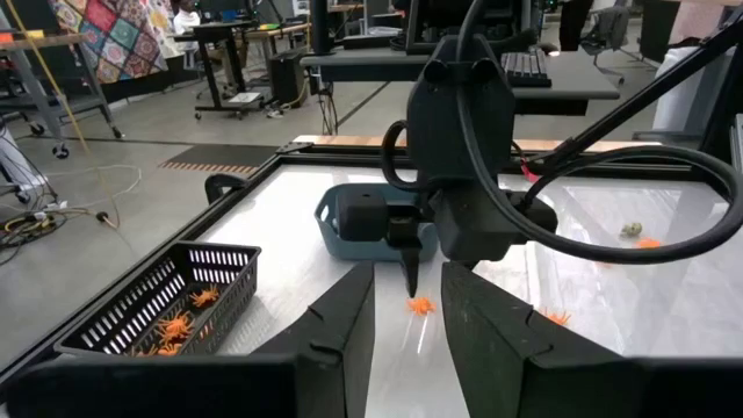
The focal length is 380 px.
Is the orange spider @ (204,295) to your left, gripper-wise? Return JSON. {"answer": true}
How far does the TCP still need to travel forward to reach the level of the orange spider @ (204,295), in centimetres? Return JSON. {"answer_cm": 25.8}
